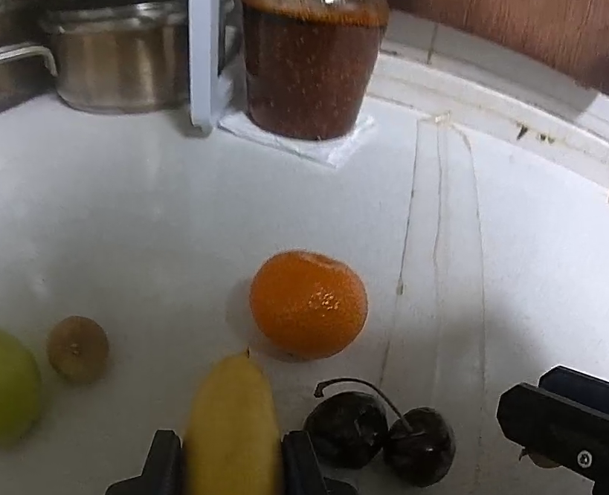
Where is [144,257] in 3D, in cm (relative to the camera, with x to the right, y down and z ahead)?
(-8.0, 0.4, 22.1)

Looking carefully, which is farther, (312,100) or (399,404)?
(312,100)

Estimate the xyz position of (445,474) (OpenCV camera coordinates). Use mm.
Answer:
(54, 80, 147)

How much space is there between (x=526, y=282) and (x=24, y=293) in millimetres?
281

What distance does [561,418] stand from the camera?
109 millimetres

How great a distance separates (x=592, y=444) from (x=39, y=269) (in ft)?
0.794

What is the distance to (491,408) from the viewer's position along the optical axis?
0.186 m

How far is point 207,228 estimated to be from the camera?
0.804 feet

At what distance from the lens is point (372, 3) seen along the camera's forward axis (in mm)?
280

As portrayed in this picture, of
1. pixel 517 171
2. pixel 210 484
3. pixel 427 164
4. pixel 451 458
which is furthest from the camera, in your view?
pixel 517 171

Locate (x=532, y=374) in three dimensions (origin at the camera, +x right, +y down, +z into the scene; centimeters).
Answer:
(11.7, 5.8, 20.5)

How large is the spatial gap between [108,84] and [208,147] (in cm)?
10.4

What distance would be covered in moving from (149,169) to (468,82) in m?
0.308

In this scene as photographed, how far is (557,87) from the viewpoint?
1.271 ft

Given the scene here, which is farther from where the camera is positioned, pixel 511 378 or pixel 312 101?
pixel 312 101

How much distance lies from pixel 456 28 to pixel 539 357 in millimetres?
287

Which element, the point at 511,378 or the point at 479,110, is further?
the point at 479,110

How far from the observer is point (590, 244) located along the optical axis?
314 millimetres

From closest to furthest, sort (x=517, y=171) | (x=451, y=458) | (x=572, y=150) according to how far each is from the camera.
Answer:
1. (x=451, y=458)
2. (x=517, y=171)
3. (x=572, y=150)

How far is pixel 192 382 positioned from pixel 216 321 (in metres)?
0.034

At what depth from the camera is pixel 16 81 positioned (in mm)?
336

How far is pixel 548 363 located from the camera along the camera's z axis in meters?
0.213

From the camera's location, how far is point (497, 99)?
402 millimetres
